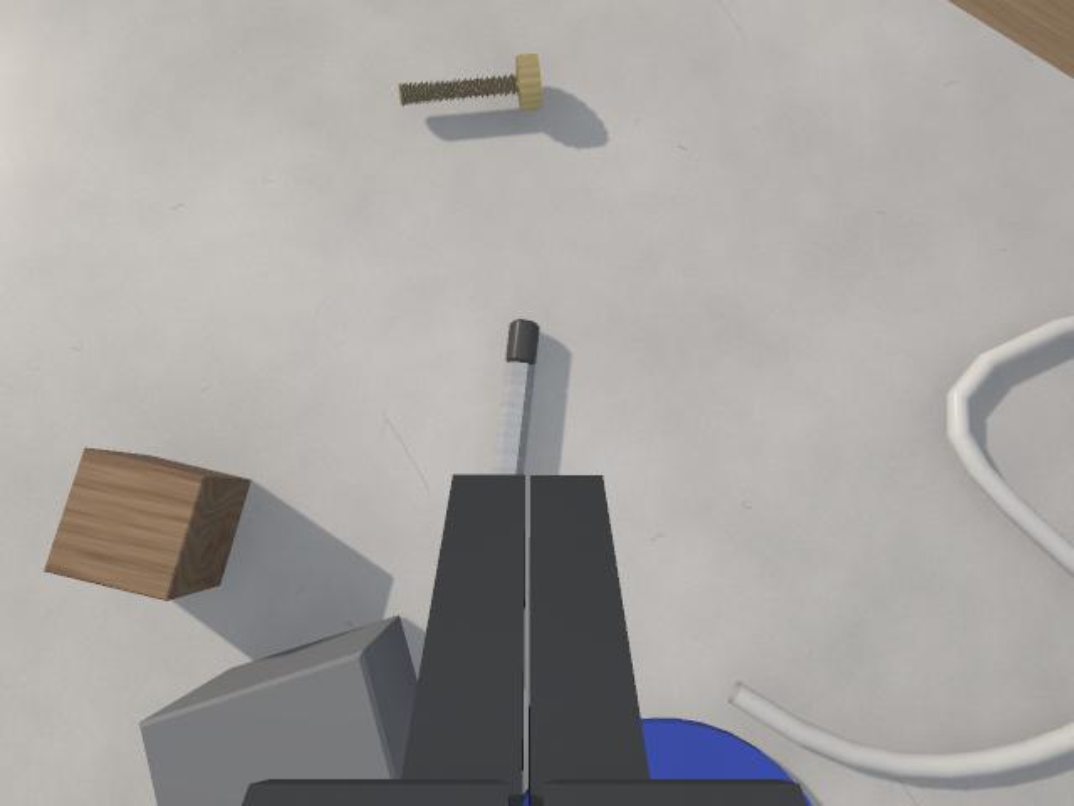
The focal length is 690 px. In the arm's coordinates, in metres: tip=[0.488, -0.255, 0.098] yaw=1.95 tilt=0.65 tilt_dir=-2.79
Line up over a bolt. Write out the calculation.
Bolt: pixel (500, 86)
Spot straight below the gripper: (522, 520)
Error right in the picture ≈ -0.007 m
Error up in the picture ≈ 0.118 m
Picture right, in the arm's axes = (cos(yaw), sin(yaw)) = (cos(1.95), sin(1.95)) = (-0.370, 0.929)
Picture up, in the arm's axes = (-sin(yaw), cos(yaw)) = (-0.929, -0.370)
Move = error right × picture right + error up × picture up = -0.007 × (-0.370, 0.929) + 0.118 × (-0.929, -0.370) = (-0.107, -0.050) m
Target = tip + move = (0.488, -0.255) + (-0.107, -0.050) = (0.381, -0.305) m
Length of the move = √((-0.107)² + (-0.050)²) = 0.118 m
Lined up already (within 0.02 m)? 0.118 ≥ 0.02, so no
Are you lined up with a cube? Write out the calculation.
Cube: pixel (287, 719)
Spot straight below the gripper: (522, 520)
Error right in the picture ≈ -0.046 m
Error up in the picture ≈ -0.037 m
Picture right, in the arm's axes = (cos(yaw), sin(yaw)) = (cos(1.95), sin(1.95)) = (-0.370, 0.929)
Picture up, in the arm's axes = (-sin(yaw), cos(yaw)) = (-0.929, -0.370)
Move = error right × picture right + error up × picture up = -0.046 × (-0.370, 0.929) + (-0.037) × (-0.929, -0.370) = (0.051, -0.029) m
Target = tip + move = (0.488, -0.255) + (0.051, -0.029) = (0.539, -0.284) m
Length of the move = √(0.051² + (-0.029)²) = 0.059 m
Lined up (within 0.02 m)? 0.059 ≥ 0.02, so no
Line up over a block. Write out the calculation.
Block: pixel (146, 524)
Spot straight below the gripper: (522, 520)
Error right in the picture ≈ -0.084 m
Error up in the picture ≈ 0.000 m
Picture right, in the arm's axes = (cos(yaw), sin(yaw)) = (cos(1.95), sin(1.95)) = (-0.370, 0.929)
Picture up, in the arm's axes = (-sin(yaw), cos(yaw)) = (-0.929, -0.370)
Move = error right × picture right + error up × picture up = -0.084 × (-0.370, 0.929) + 0.000 × (-0.929, -0.370) = (0.031, -0.078) m
Target = tip + move = (0.488, -0.255) + (0.031, -0.078) = (0.519, -0.333) m
Length of the move = √(0.031² + (-0.078)²) = 0.084 m
Lined up already (within 0.02 m)? 0.084 ≥ 0.02, so no
